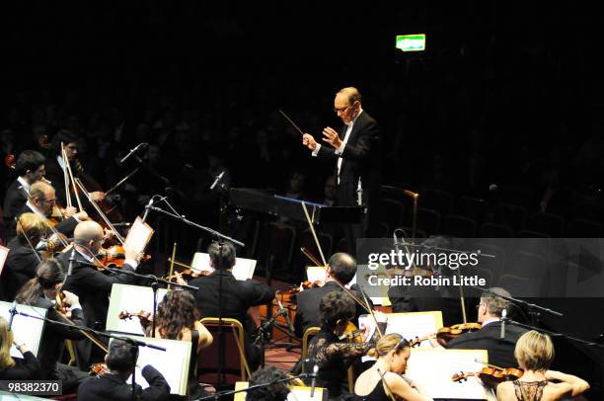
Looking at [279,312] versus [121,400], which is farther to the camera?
[279,312]

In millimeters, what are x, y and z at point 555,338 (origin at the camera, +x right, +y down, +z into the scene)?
(1840, 1001, 14695)

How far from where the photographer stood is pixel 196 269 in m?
15.7

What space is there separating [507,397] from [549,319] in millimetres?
4882

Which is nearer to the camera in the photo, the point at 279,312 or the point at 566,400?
the point at 566,400

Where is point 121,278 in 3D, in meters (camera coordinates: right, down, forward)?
(-1.27, 0.55, 14.23)

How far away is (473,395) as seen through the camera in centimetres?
1171

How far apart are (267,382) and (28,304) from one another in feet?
8.63

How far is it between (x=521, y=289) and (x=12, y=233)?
4283 mm

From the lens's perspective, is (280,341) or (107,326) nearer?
(107,326)

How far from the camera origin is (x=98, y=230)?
14.5 metres

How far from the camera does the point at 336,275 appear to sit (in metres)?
13.9

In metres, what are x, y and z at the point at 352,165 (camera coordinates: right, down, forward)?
(0.40, -0.28, 15.91)

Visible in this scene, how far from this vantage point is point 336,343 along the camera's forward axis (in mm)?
11859

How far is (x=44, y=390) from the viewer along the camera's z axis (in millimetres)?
11828

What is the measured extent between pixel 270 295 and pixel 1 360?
149 inches

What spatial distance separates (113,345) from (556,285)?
6.32 metres

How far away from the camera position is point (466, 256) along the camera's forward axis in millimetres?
15992

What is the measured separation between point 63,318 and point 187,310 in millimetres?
740

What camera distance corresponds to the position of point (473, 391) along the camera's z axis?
38.4 ft

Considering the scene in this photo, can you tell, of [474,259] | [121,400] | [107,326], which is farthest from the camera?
[474,259]

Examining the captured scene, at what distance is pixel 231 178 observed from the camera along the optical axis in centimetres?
2305

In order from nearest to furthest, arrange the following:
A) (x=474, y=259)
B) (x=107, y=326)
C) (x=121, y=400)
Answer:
(x=121, y=400) < (x=107, y=326) < (x=474, y=259)
